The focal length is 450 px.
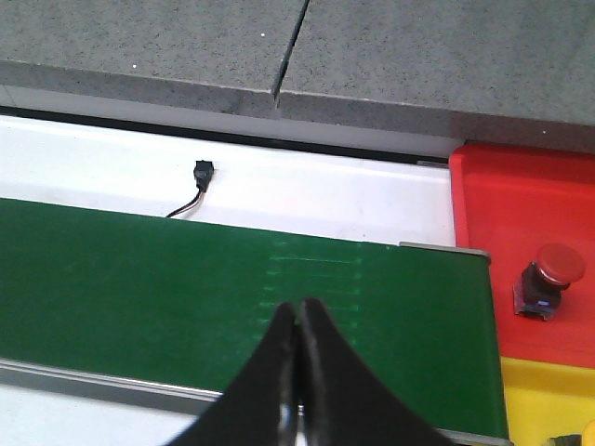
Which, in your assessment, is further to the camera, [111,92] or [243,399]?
[111,92]

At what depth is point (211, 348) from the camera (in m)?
0.345

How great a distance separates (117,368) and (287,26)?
0.431 metres

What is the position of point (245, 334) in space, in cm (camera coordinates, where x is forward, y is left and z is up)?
(35.1, 4.2, -9.4)

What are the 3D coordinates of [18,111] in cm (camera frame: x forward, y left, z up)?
(60.9, 37.4, 13.5)

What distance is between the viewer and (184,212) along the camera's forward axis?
0.507m

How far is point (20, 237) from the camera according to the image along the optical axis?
0.393m

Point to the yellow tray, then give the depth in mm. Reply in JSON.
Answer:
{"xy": [545, 396], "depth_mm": 377}

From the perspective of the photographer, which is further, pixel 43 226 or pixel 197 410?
pixel 43 226

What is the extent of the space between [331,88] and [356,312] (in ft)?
0.822

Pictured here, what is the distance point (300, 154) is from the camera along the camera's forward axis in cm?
56.1

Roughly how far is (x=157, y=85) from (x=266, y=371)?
49.2 centimetres

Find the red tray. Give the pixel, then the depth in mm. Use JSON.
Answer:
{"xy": [521, 200], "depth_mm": 505}

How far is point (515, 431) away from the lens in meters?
0.362

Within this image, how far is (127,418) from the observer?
0.379m

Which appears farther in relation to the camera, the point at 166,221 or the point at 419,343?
the point at 166,221

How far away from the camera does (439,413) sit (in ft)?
1.026

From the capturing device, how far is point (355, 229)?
19.36 inches

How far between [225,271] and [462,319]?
19.4cm
